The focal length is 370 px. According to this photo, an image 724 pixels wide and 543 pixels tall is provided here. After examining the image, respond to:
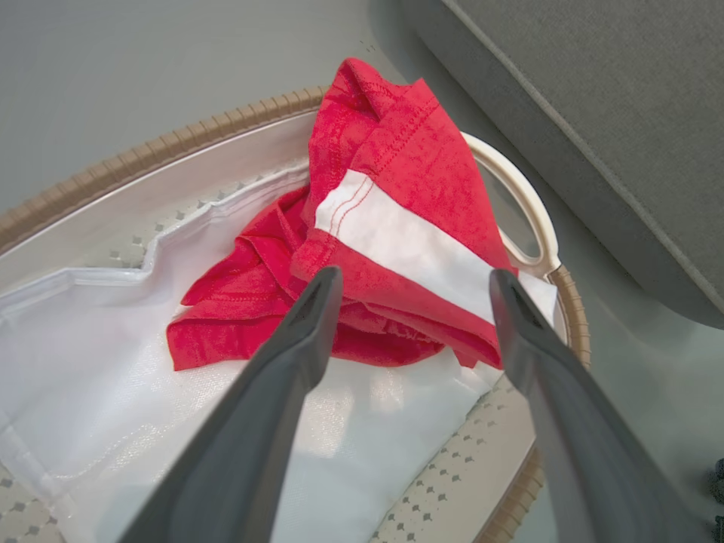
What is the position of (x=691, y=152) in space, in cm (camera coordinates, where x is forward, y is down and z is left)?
(23.7, -8.8, -24.3)

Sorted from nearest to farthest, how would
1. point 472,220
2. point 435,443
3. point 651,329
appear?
point 472,220 → point 435,443 → point 651,329

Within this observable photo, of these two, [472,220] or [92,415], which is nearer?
[472,220]

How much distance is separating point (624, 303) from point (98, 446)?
49.2 cm

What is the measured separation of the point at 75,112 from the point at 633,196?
1.578ft

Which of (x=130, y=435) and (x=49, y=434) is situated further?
(x=130, y=435)

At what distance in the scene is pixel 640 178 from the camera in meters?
0.28

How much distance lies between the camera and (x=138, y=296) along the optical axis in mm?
219

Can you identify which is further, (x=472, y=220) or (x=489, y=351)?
(x=472, y=220)

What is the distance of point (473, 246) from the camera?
0.561 ft

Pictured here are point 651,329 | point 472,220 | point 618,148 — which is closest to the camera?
point 472,220

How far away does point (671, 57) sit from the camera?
215 millimetres

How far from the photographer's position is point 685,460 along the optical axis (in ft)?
1.17

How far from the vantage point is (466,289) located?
0.518 feet

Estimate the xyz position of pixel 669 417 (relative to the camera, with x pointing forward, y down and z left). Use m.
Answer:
(0.369, 0.164, -0.341)

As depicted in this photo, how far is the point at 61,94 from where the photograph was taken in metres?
0.32

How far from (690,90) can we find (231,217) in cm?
31.7

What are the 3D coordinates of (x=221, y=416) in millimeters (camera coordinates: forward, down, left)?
(67, 25, 24)

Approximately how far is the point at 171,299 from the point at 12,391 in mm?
83

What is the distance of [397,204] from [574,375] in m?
0.14

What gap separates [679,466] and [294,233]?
0.46 meters

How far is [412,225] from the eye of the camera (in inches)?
7.15

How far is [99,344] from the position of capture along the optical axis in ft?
0.69
